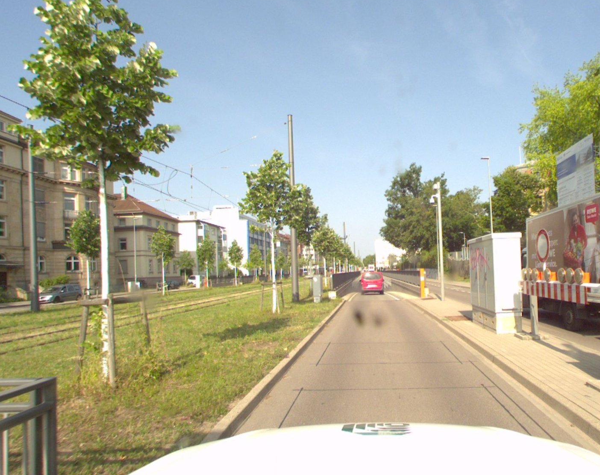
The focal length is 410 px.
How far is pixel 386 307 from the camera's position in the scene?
1789cm

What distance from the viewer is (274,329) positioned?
35.1 ft

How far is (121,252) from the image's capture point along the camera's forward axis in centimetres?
7395

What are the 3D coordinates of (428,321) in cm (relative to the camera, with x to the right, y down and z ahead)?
(397, 251, 1198)

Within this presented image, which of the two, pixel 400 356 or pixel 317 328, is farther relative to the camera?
pixel 317 328

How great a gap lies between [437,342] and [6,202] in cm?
5221

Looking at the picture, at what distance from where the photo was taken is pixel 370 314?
49.5ft

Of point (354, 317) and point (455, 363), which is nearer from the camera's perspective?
point (455, 363)

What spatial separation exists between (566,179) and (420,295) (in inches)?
517

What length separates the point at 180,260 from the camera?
75.3m

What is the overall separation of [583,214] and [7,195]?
2138 inches

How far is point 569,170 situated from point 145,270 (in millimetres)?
64944

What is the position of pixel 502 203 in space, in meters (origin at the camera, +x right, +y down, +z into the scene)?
(30.31, -5.11, 57.68)

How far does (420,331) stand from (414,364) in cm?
400

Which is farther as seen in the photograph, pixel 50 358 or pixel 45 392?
pixel 50 358

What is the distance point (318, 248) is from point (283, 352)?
2781 centimetres

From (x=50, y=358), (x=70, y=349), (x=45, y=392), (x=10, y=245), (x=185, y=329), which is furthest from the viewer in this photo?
(x=10, y=245)

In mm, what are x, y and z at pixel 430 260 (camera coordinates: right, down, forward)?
(19663, 3414, 59218)

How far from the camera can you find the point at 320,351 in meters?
8.09

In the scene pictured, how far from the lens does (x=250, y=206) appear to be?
53.8ft

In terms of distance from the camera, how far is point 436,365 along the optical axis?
6.39 metres

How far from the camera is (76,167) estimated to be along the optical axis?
21.2 feet

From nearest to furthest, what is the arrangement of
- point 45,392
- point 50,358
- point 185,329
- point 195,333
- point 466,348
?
1. point 45,392
2. point 466,348
3. point 50,358
4. point 195,333
5. point 185,329
